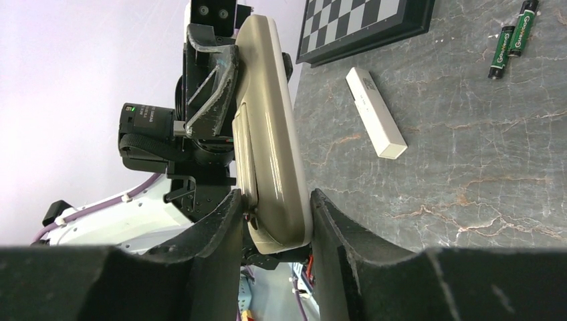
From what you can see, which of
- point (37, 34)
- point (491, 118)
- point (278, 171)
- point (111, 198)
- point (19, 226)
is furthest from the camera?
point (19, 226)

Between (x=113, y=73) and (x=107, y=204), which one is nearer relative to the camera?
(x=107, y=204)

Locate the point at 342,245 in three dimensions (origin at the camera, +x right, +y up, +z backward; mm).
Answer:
(16, -23, -78)

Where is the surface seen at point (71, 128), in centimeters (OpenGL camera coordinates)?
(-45.8, 7.1, -62.2)

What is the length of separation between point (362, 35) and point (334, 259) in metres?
0.385

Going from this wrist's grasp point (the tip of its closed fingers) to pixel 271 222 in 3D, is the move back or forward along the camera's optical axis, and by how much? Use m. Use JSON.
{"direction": "back", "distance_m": 0.018}

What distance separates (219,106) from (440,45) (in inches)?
10.57

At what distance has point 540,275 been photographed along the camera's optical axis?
3.2 cm

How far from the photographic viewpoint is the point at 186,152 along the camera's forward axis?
31.5 centimetres

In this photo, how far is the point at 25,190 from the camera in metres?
0.623

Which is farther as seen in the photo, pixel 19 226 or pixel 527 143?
pixel 19 226

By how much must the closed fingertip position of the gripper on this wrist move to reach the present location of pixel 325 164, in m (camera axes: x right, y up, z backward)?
(0.079, 0.011, -0.369)

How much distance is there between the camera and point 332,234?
3.43 inches

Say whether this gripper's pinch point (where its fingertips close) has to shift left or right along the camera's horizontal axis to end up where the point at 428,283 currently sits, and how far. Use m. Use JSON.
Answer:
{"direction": "right", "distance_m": 0.020}

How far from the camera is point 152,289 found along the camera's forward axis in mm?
44

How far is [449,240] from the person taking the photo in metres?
0.278

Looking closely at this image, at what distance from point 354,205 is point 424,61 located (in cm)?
21.0

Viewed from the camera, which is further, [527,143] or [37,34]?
[37,34]

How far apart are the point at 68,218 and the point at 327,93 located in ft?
1.475

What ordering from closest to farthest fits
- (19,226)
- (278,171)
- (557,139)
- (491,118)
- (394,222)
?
(278,171), (557,139), (491,118), (394,222), (19,226)

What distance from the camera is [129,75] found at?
633 mm

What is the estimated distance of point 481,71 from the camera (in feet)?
0.878

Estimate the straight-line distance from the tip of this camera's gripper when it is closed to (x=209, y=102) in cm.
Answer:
7.4

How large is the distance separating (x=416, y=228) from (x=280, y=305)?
16.34 inches

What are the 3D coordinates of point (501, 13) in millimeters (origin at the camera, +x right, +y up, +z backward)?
(197, 133, -257)

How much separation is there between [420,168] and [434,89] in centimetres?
8.9

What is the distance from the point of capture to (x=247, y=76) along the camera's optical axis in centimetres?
15.7
